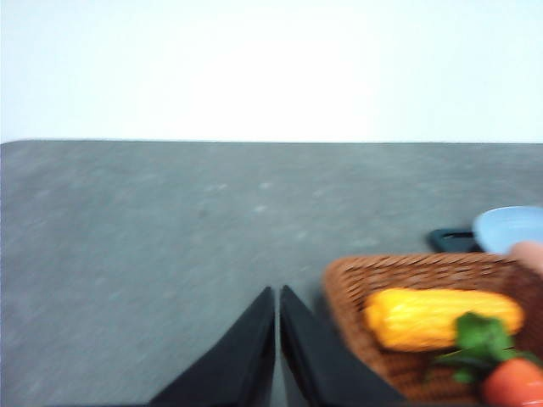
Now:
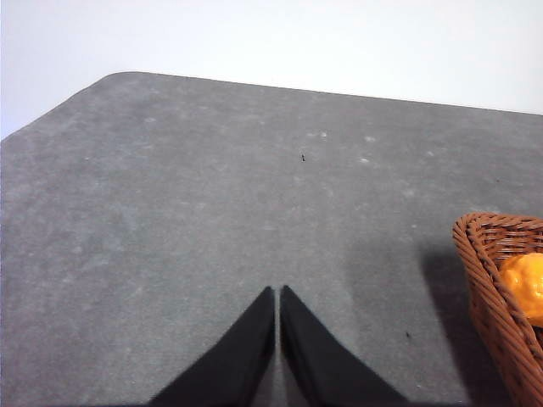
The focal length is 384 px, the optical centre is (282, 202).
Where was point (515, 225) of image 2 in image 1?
[375, 264]
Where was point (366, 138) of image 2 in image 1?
[261, 185]
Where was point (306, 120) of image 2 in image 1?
[205, 174]
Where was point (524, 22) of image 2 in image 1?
[384, 68]
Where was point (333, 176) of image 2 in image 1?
[231, 229]
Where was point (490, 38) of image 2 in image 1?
[359, 84]
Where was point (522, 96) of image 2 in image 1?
[393, 129]
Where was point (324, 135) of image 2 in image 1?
[222, 187]
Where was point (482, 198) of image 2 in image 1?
[361, 231]
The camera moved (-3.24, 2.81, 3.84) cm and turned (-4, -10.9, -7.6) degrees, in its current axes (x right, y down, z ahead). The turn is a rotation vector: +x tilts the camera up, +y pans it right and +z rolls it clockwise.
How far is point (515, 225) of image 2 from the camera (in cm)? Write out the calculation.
In image 1: (375, 264)
Lens distortion: small
With the camera's turn undone = (375, 264) rotated by (4, 10.9, 7.6) degrees = (447, 257)
Disparity in x = 447 - 515 = -68 px
Pixels from centre = 447 - 282 = 165 px
Depth = (focal length * move right - pixels from centre * move ahead) / disparity = (384 * (-3.24) - 165 * 3.84) / (-68) = (-1244.16 - 633.6) / (-68) = -1877.76 / (-68) = 27.6 cm
